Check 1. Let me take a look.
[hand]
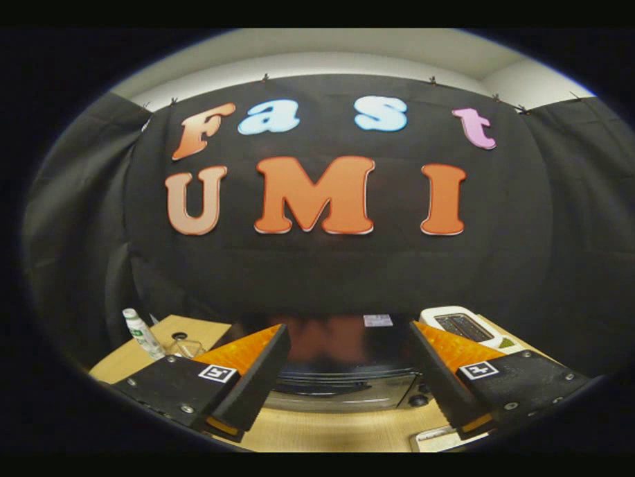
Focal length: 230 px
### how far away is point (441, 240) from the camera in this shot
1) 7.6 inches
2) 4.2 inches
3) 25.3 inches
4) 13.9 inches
3

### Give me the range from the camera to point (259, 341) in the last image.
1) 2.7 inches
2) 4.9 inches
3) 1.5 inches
2

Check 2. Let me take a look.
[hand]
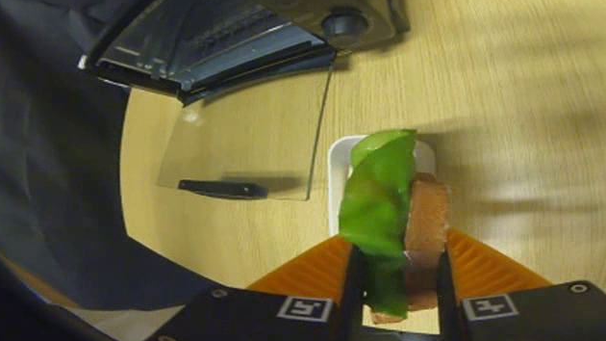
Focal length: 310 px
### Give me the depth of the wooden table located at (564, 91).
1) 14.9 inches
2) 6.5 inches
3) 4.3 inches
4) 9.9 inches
2

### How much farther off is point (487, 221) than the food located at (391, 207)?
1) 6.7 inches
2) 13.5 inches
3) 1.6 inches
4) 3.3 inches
4

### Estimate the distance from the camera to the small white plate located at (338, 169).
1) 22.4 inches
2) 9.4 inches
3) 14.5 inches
2

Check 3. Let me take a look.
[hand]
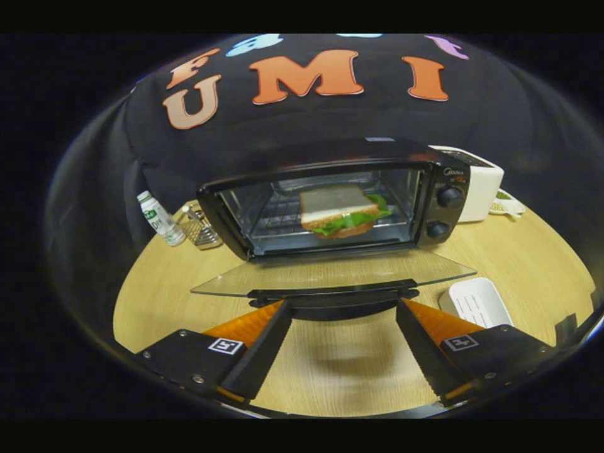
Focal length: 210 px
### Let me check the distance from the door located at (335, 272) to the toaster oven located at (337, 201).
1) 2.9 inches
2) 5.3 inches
2

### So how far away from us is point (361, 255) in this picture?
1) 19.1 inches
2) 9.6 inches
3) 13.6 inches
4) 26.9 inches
3

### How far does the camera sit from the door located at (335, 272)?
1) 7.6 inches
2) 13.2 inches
2

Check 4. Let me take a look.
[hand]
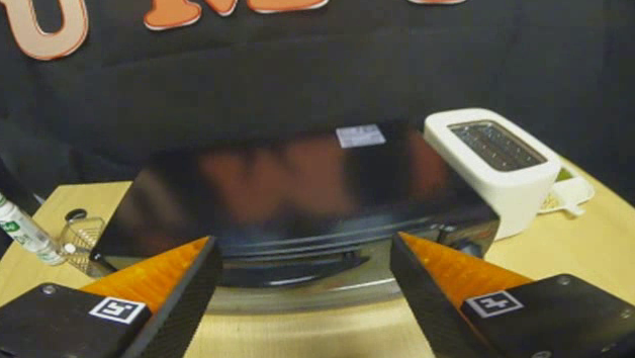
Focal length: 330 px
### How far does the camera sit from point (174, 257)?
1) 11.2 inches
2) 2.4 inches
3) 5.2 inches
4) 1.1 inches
3

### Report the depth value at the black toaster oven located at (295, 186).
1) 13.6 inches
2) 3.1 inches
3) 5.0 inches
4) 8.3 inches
1

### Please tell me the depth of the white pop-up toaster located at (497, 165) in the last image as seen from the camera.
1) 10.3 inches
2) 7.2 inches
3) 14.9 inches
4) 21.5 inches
3

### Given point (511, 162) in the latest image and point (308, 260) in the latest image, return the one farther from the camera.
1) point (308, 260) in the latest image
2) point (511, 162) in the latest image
2

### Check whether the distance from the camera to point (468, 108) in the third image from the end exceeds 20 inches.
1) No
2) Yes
1

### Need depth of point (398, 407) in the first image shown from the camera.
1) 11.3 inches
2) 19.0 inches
1

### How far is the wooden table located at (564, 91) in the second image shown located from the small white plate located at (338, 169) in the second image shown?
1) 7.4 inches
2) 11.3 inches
1

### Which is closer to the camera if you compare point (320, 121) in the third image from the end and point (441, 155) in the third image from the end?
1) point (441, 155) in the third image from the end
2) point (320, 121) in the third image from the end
1

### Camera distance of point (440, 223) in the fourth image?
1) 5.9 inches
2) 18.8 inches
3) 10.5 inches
3

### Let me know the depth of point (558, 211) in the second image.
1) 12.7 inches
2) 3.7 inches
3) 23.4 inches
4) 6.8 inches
4

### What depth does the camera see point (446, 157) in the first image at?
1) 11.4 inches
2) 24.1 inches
2

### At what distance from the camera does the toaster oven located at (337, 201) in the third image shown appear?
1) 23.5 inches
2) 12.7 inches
2

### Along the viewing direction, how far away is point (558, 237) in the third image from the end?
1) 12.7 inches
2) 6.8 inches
2

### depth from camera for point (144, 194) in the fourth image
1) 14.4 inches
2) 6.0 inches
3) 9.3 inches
1

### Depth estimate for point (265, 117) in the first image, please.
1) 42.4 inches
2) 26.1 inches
2

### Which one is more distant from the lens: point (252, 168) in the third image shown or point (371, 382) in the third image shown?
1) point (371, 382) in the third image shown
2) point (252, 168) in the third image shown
2

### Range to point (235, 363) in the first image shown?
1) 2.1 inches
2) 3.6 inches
2

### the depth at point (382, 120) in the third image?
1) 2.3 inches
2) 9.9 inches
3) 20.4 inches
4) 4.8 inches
3

